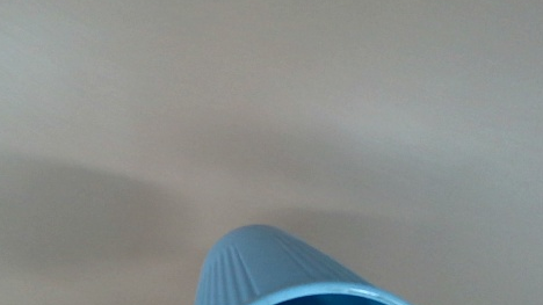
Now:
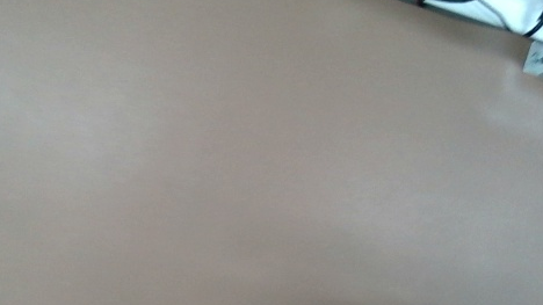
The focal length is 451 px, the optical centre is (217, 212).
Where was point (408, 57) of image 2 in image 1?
out of view
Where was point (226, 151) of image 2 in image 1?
[169, 100]
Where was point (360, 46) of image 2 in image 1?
out of view
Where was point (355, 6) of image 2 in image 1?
out of view
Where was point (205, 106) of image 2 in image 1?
[121, 10]
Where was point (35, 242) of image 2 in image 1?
out of view
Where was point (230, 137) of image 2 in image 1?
[174, 72]
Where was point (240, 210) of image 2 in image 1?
[202, 209]
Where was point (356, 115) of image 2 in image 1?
[411, 19]
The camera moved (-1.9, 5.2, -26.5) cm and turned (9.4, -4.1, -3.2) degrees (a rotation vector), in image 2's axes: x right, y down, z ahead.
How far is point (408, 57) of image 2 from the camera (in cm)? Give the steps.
In image 1: out of view, so can't triangulate
Estimated depth ≈ 57.0 cm
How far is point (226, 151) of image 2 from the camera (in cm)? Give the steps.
In image 1: (169, 100)
Lens distortion: small
With the camera's turn undone = (169, 100) rotated by (-9.4, 4.1, 3.2) degrees = (206, 175)
Shift in y = 175 − 151 = 24 px
Pixels from centre = 175 − 212 = -37 px
Depth = (focal length × move down − pixels from centre × move ahead) ÷ shift = (451 × 5.2 − (-37) × (-26.5)) ÷ 24 = (2345.2 − 980.5) ÷ 24 = 1364.7 ÷ 24 = 56.9 cm
